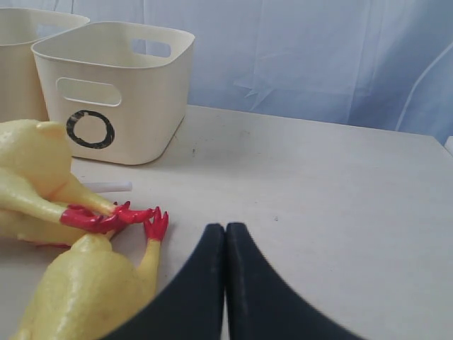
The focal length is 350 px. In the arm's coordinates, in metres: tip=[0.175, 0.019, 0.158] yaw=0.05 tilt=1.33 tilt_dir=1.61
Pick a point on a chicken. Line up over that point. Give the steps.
Chicken: pixel (90, 290)
Going straight down, the gripper lands: below the picture
Error right in the picture ~ -0.075 m
Error up in the picture ~ 0.059 m
Picture right, in the arm's axes = (cos(yaw), sin(yaw)) = (cos(0.05), sin(0.05)) = (0.999, 0.050)
Picture up, in the arm's axes = (-sin(yaw), cos(yaw)) = (-0.050, 0.999)
Move = error right * picture right + error up * picture up = -0.075 * (0.999, 0.050) + 0.059 * (-0.050, 0.999) = (-0.078, 0.055) m
Target = tip + move = (0.175, 0.019) + (-0.078, 0.055) = (0.097, 0.074) m
Length of the move = sqrt((-0.078)**2 + 0.055**2) = 0.095 m
Lined up to begin with (within 0.02 m)? 0.095 >= 0.02, so no
